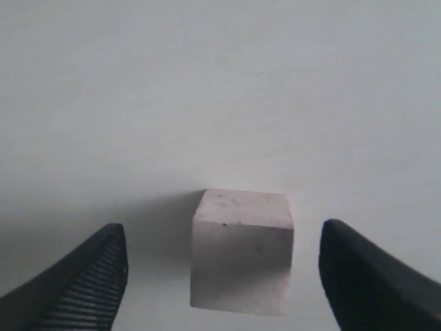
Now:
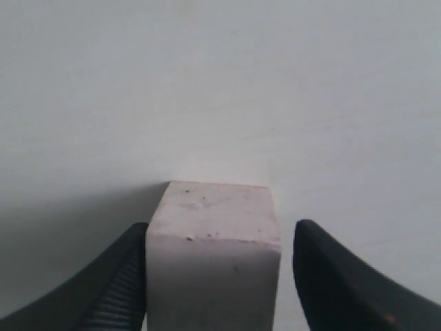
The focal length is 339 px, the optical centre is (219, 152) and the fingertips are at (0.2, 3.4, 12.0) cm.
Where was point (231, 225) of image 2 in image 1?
[256, 217]
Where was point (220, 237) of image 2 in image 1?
[248, 224]
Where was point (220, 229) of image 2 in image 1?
[248, 220]
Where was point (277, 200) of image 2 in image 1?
[292, 203]
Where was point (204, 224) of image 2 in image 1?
[235, 216]
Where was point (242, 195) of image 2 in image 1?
[263, 199]
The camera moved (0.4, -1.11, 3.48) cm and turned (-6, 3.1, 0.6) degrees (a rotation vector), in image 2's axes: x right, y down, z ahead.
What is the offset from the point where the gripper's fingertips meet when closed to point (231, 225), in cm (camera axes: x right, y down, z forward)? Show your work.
Same point in image 1: (256, 217)
Lens distortion: small
Corrected for the turn = (256, 217) rotated by (6, -3.1, -0.6) degrees = (238, 180)
Shift in y = 180 - 225 = -45 px
Pixels from centre = 180 - 152 = 28 px
Depth = (focal length * move down - pixels from centre * move ahead) / shift = (339 * (-1.11) - 28 * 3.48) / (-45) = (-376.29 - 97.44) / (-45) = -473.73 / (-45) = 10.5 cm
Right of the camera = (x - centre x) * depth / focal length = (231 - 219) * 10.5 / 339 = 0.4 cm
Down from the camera = (y - centre y) * depth / focal length = (225 - 152) * 10.5 / 339 = 2.3 cm
Offset = (right, down, depth) - fingertips = (0.4, 2.3, 10.5) - (0.2, 3.4, 12.0) = (0.2, -1.1, -1.5) cm
Between the fingers? maybe
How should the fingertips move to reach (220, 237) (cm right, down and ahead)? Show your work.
Same point in image 1: (248, 224)
Lens distortion: small
Corrected for the turn = (248, 224) rotated by (6, -3.1, -0.6) degrees = (230, 187)
Shift in y = 187 - 237 = -50 px
Pixels from centre = 187 - 152 = 35 px
Depth = (focal length * move down - pixels from centre * move ahead) / shift = (339 * (-1.11) - 35 * 3.48) / (-50) = (-376.29 - 121.8) / (-50) = -498.09 / (-50) = 10.0 cm
Right of the camera = (x - centre x) * depth / focal length = (220 - 219) * 10.0 / 339 = 0.0 cm
Down from the camera = (y - centre y) * depth / focal length = (237 - 152) * 10.0 / 339 = 2.5 cm
Offset = (right, down, depth) - fingertips = (0.0, 2.5, 10.0) - (0.2, 3.4, 12.0) = (-0.2, -0.9, -2.0) cm
Between the fingers? maybe
